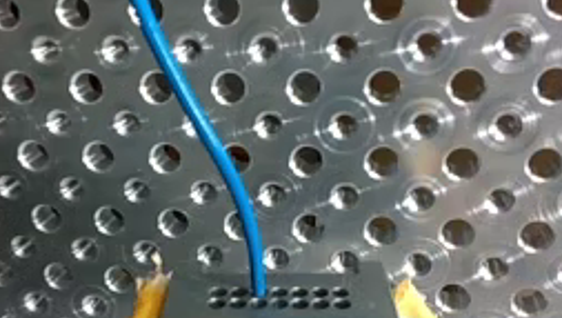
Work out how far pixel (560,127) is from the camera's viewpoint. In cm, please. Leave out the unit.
16.8
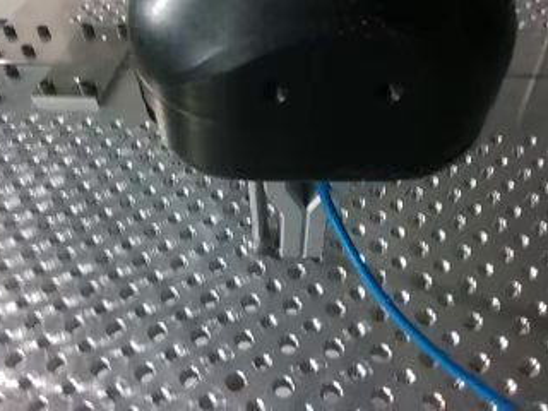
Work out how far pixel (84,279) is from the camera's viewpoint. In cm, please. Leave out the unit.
25.9
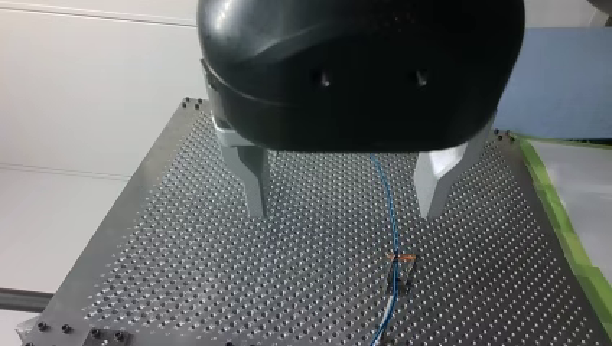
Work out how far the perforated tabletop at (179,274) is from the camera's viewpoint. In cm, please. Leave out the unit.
65.7
